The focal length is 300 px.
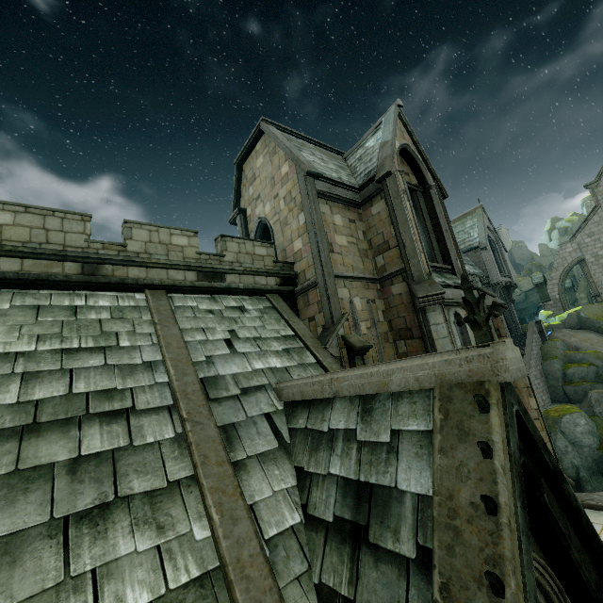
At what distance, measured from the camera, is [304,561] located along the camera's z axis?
4.47 meters

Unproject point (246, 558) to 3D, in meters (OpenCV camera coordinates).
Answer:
(-0.76, 3.52, 4.14)

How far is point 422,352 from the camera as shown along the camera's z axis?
10.9 m

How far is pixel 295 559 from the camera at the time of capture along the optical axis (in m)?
4.45

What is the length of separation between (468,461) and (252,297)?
8806mm

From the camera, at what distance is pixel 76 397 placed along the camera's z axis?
18.0ft

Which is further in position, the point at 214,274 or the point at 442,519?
the point at 214,274

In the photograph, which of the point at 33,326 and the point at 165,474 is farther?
the point at 33,326

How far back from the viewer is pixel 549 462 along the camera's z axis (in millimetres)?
3525

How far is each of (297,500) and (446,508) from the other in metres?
2.82

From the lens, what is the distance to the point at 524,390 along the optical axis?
13.4 meters

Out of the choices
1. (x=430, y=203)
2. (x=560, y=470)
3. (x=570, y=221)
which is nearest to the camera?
(x=560, y=470)

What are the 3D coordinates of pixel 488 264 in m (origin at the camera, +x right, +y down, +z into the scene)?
(19.46, -3.87, 31.38)

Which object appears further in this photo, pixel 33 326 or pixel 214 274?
pixel 214 274

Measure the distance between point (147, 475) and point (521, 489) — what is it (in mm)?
5022

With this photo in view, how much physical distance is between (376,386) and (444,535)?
2.01 meters

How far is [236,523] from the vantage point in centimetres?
446

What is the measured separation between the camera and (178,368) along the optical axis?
22.1 feet

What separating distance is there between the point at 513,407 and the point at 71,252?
32.6 ft

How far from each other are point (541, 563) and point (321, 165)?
1337 cm

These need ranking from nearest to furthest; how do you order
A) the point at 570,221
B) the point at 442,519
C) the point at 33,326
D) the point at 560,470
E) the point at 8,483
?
the point at 442,519
the point at 560,470
the point at 8,483
the point at 33,326
the point at 570,221

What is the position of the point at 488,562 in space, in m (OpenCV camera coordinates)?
(1.71, 2.39, 2.76)

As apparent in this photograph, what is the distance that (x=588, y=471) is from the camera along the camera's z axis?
18422 mm
